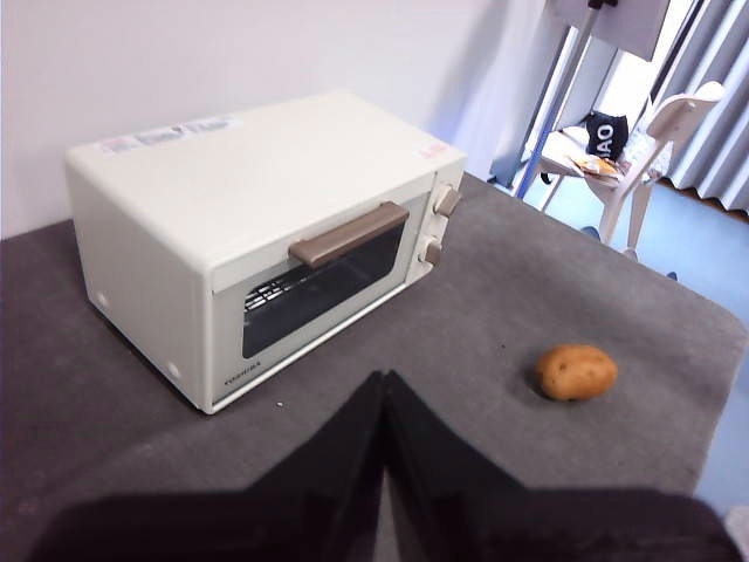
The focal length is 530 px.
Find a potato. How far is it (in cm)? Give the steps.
Position in the image: (576, 371)
Opposite edges: (535, 372), (617, 372)
Span in the image = 617 - 535 = 82 px
Physical span ≈ 9.1 cm
Depth = focal length * physical span / span in the image = 530 * 9.1 / 82 = 58.8 cm
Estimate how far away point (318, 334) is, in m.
0.578
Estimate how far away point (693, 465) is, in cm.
58.3
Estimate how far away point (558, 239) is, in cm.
90.7
